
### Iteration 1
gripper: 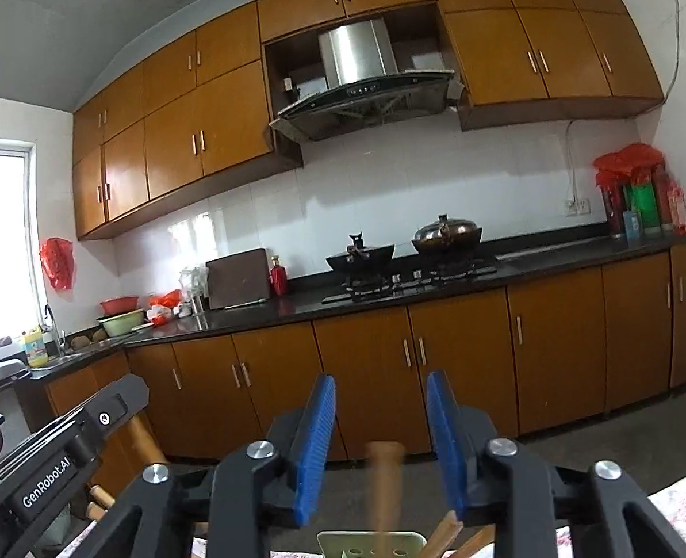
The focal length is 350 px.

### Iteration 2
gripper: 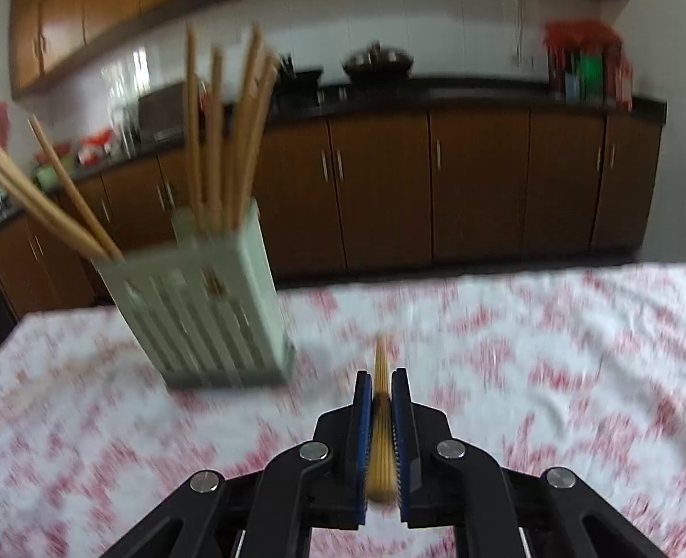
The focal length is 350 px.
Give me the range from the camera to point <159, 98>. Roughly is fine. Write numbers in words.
One hundred sixty centimetres.
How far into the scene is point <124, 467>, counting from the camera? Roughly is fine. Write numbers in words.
Twenty-two centimetres.
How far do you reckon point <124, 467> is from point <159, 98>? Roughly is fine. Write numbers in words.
One hundred ninety-nine centimetres.
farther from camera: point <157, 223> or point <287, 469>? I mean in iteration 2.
Point <157, 223>.
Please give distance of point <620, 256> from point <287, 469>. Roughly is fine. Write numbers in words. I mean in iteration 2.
One hundred ninety-four centimetres.
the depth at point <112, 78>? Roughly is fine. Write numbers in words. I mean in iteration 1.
One hundred seventy-three centimetres.
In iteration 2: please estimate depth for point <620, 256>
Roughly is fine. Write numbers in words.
One hundred thirty-nine centimetres.
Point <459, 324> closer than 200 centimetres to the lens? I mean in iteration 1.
Yep.
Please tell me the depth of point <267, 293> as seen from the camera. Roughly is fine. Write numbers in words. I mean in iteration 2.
Twenty-six centimetres.
